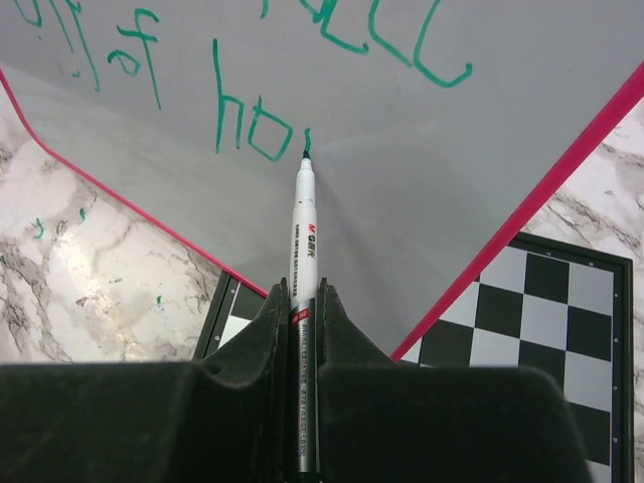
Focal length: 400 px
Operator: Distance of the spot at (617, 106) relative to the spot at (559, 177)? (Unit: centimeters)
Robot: Around 2.8 cm, point to point.
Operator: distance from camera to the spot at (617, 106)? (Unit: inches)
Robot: Depth: 4.4 in.
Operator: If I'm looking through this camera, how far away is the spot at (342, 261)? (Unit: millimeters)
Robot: Maybe 223 mm.
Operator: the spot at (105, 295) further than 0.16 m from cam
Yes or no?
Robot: yes
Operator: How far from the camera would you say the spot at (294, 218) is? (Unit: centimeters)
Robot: 15.4 cm.
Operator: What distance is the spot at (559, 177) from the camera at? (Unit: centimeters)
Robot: That's 13.3 cm.
